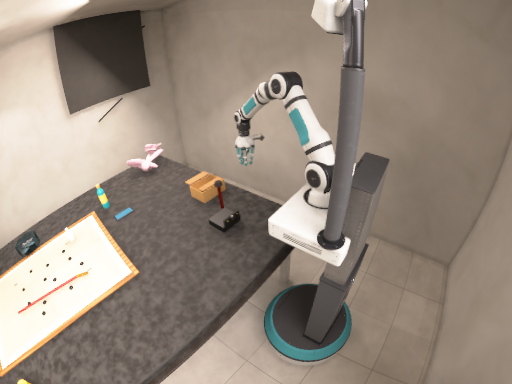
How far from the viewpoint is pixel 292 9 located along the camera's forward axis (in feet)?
5.167

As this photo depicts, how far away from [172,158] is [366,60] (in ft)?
10.291

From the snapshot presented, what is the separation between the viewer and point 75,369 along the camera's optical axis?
2.034 ft

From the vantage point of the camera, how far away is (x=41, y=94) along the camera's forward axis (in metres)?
1.690

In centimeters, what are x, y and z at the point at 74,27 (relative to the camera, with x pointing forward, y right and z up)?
(162.7, -212.6, 192.7)

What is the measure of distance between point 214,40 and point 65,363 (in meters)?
3.081

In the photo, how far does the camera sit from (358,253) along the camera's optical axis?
80.7 cm

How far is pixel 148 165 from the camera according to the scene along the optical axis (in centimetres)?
209.3

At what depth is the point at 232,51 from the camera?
2197mm

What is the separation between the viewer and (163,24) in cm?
257.2

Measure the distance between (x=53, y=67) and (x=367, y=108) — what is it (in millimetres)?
3355

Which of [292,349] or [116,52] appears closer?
[292,349]

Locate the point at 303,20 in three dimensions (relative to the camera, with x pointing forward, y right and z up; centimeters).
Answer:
(158.3, 40.7, 146.8)

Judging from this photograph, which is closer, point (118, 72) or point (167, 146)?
point (118, 72)

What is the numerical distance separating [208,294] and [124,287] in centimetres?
49.1

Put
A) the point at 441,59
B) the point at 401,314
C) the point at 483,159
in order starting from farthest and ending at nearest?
the point at 401,314, the point at 483,159, the point at 441,59

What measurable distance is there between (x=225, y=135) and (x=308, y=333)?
245.8 cm

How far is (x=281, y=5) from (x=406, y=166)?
1792 mm

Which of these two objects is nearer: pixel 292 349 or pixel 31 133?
pixel 292 349

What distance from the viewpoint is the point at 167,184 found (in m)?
1.934

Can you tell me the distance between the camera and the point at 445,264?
1729 millimetres

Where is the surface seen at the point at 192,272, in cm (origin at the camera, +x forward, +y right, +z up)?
(115.9, -33.9, -43.0)

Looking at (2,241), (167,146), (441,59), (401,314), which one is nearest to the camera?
(441,59)
